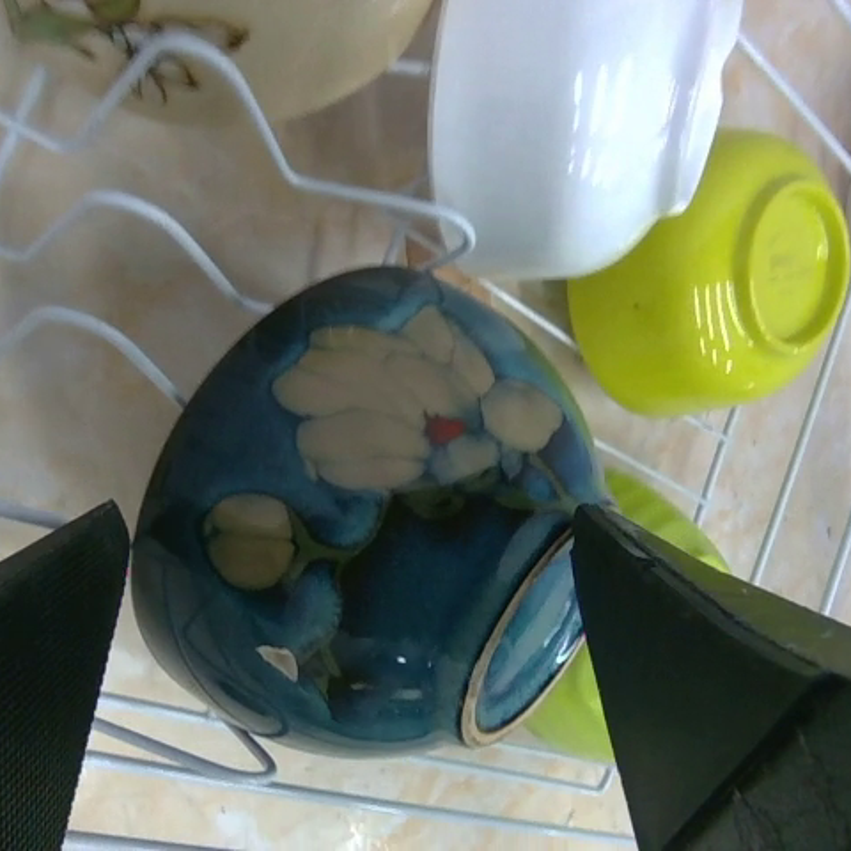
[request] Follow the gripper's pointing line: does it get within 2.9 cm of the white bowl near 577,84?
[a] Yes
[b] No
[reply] [b] No
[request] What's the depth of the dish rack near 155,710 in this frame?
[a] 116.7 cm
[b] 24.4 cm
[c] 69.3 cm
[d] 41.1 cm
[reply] [b] 24.4 cm
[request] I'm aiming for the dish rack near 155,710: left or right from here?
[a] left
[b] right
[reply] [a] left
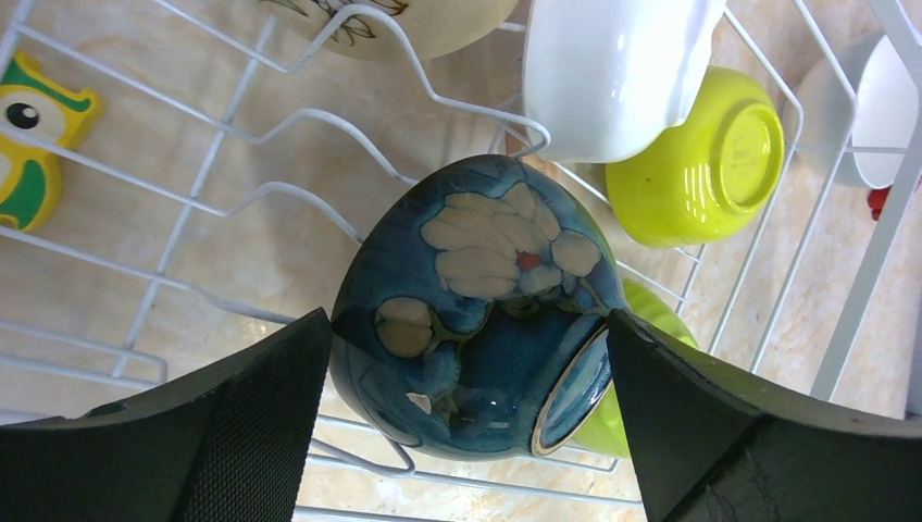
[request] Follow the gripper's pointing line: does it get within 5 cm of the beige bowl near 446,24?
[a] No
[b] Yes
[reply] [a] No
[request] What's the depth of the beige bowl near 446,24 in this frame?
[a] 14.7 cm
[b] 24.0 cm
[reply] [a] 14.7 cm
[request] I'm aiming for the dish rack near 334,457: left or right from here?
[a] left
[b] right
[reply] [a] left
